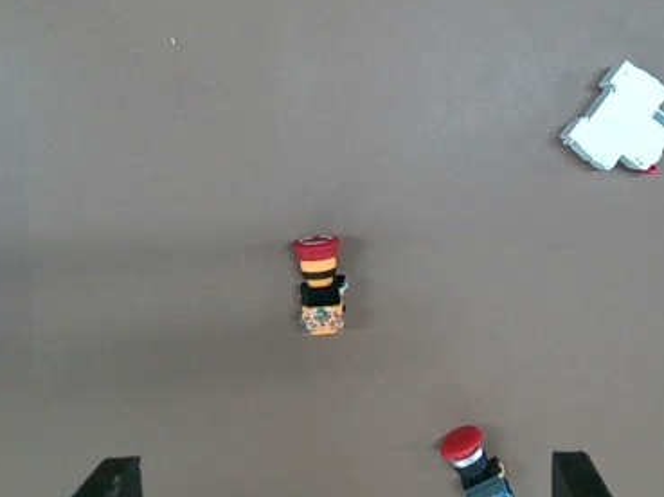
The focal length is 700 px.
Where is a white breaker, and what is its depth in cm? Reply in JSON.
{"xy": [619, 119], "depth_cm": 54.1}
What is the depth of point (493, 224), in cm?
58.4
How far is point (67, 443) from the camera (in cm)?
60.7
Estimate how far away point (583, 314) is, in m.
0.59
